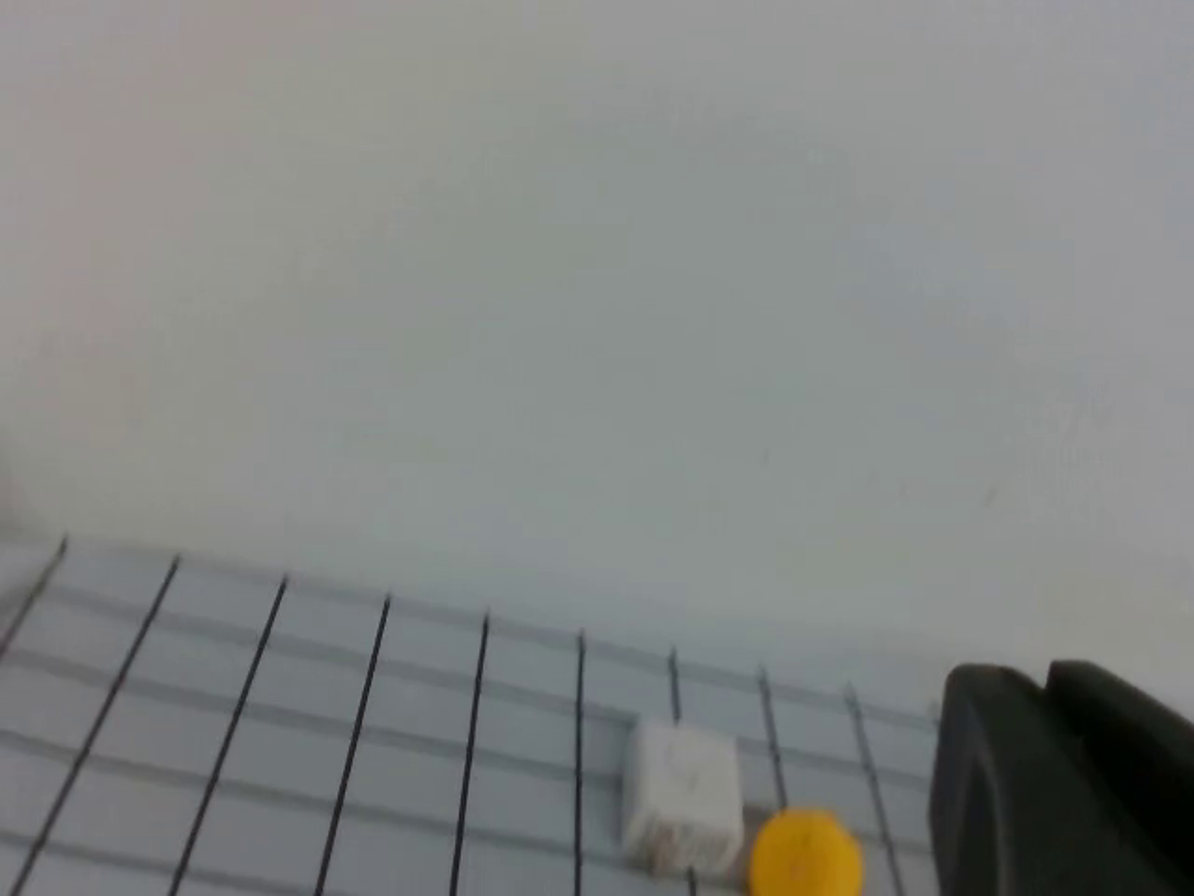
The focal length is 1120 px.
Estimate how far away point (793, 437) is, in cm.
51.4
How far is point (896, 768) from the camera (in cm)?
54.6
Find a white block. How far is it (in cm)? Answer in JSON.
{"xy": [681, 788], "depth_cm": 45.7}
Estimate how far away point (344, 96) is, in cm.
42.4
